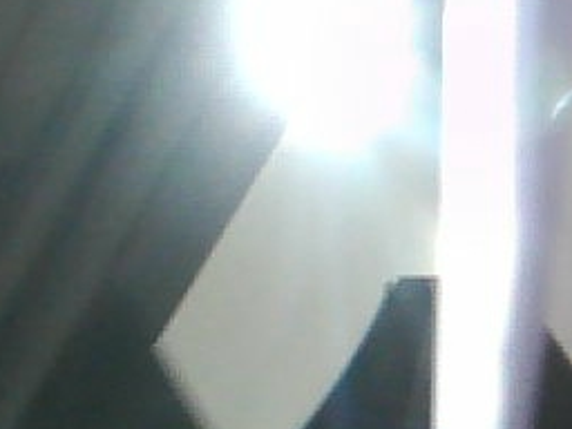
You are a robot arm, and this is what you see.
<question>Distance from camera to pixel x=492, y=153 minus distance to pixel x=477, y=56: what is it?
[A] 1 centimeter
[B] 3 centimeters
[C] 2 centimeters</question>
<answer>B</answer>
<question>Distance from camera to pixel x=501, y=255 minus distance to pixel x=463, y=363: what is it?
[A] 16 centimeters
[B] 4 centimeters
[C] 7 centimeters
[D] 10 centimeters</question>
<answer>C</answer>
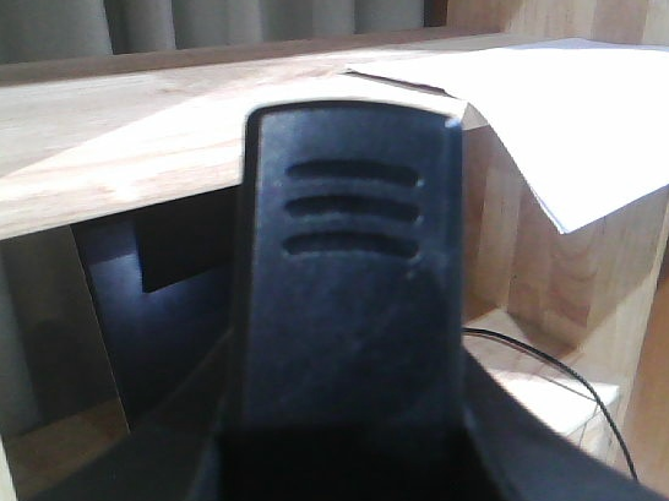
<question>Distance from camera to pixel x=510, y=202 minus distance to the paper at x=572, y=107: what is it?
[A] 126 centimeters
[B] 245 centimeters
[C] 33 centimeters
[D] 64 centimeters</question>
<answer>C</answer>
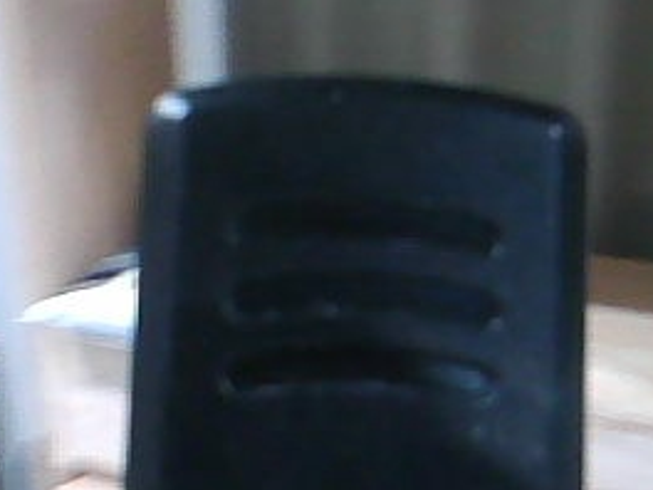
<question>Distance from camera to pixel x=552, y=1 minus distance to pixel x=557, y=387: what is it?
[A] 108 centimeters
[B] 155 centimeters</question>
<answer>A</answer>
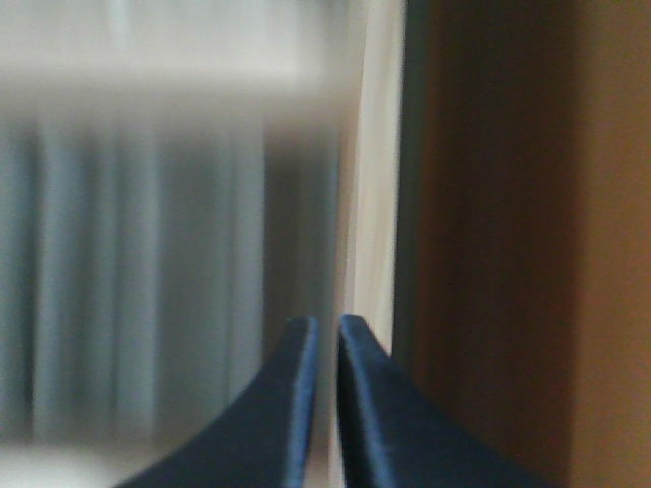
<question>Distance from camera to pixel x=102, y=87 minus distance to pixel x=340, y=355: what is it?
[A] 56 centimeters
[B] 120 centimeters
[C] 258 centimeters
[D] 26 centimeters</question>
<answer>D</answer>
